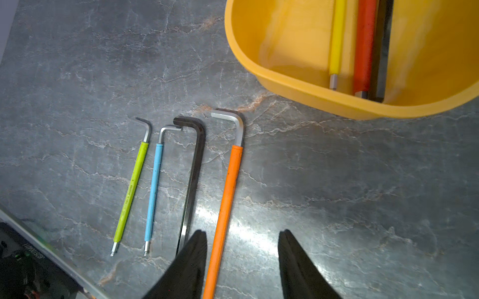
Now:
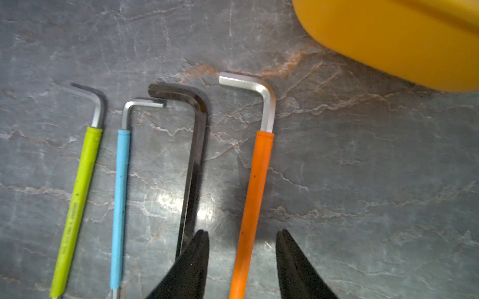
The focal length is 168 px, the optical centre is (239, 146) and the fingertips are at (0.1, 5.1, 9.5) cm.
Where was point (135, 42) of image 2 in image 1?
[169, 94]
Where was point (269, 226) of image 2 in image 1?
[240, 210]
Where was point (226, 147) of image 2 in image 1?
[215, 155]
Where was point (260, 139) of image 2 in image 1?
[234, 151]
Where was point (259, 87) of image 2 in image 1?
[234, 118]
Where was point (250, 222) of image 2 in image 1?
[225, 204]
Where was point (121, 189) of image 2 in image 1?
[155, 179]
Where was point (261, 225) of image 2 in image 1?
[235, 208]
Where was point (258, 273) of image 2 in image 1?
[232, 242]
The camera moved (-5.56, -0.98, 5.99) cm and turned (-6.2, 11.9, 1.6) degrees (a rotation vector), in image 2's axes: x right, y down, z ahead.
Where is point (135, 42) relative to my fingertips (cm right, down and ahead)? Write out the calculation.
Same point in image 1: (169, 94)
Lens distortion: small
Without the rotation = (169, 94) rotated by (6.2, -11.9, -1.6) degrees = (117, 68)
Parallax in y = 68 - 42 = 26 px
Pixels from centre = 68 - 146 = -78 px
Depth = (focal length * move down - pixels from centre * move ahead) / parallax = (168 * (-0.98) - (-78) * 5.99) / 26 = (-164.64 - (-467.22)) / 26 = 302.58 / 26 = 11.6 cm
Right of the camera ~ -7.2 cm
Down from the camera ~ -6.7 cm
From the fingertips = (right, down, depth) - fingertips = (-7.2, -6.7, 11.6) - (0.1, 5.1, 9.5) = (-7.3, -11.8, 2.1) cm
Between the fingers? no
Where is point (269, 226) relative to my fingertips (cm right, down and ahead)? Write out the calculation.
Same point in image 1: (240, 210)
Lens distortion: small
Without the rotation = (240, 210) rotated by (6.2, -11.9, -1.6) degrees = (207, 191)
Parallax in x = 207 - 269 = -62 px
Pixels from centre = 207 - 239 = -32 px
Depth = (focal length * move right - pixels from centre * move ahead) / parallax = (168 * (-5.56) - (-32) * 5.99) / (-62) = (-934.08 - (-191.68)) / (-62) = -742.4 / (-62) = 12.0 cm
Right of the camera ~ 2.2 cm
Down from the camera ~ 5.3 cm
From the fingertips = (right, down, depth) - fingertips = (2.2, 5.3, 12.0) - (0.1, 5.1, 9.5) = (2.1, 0.2, 2.5) cm
Between the fingers? no
